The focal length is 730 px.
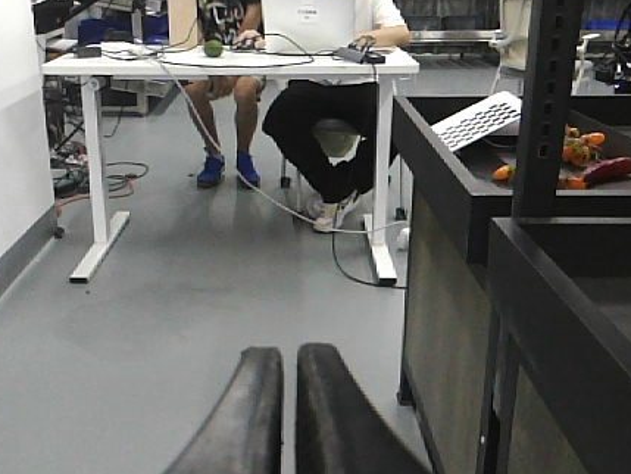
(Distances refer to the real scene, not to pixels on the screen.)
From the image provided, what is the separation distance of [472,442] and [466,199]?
0.43 meters

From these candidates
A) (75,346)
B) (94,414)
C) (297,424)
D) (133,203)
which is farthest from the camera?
(133,203)

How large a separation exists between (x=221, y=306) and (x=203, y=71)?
0.76m

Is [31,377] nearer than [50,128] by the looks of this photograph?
Yes

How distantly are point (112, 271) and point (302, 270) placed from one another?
26.64 inches

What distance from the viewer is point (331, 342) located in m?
2.14

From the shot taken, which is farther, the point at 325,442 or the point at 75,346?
the point at 75,346

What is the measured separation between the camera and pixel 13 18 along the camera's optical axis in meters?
2.44

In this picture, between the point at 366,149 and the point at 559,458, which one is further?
the point at 366,149

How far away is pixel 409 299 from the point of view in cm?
174.2

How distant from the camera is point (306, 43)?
2.55 m

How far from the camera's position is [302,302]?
2.37 metres

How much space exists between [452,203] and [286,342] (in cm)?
112.2

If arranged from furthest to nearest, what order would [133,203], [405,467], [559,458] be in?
[133,203] > [559,458] > [405,467]

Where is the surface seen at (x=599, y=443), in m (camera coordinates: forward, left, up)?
(0.625, -0.235, -0.172)

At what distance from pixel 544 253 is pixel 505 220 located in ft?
0.35

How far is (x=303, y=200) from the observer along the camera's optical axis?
317.4 centimetres

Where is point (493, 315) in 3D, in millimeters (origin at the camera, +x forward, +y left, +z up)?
(1080, -258, -115)

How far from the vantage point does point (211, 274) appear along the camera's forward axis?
2563 mm

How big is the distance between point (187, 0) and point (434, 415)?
6.119 feet

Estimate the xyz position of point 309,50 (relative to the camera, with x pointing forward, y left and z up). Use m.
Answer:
(2.554, 0.022, 0.658)

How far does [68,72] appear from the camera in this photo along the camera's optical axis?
2.23 meters

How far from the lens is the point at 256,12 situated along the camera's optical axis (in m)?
2.98
